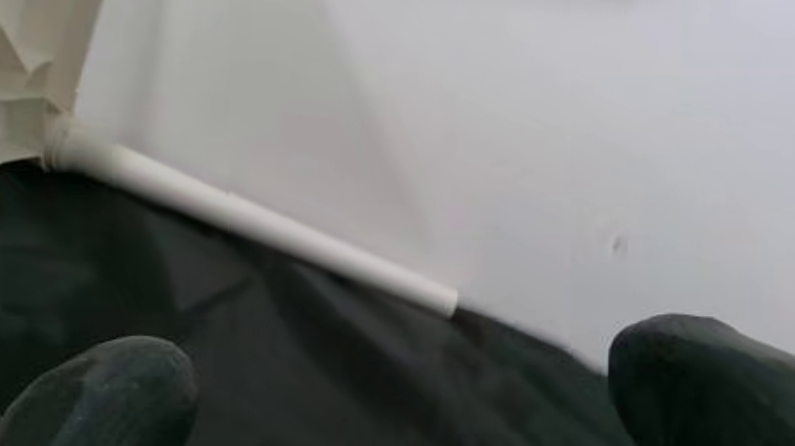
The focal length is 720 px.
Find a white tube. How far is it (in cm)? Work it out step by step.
Position in the image: (77, 150)
Edges: (47, 137), (446, 315)
Size in pixels = sqrt((446 - 47)**2 + (315 - 137)**2) = 437 px
Actual size ~ 35.8 cm
Depth = focal length * actual size / size in pixels = 720 * 35.8 / 437 = 59.0 cm
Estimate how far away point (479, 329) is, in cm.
57.0
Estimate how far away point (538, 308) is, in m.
0.594
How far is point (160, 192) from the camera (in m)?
0.606
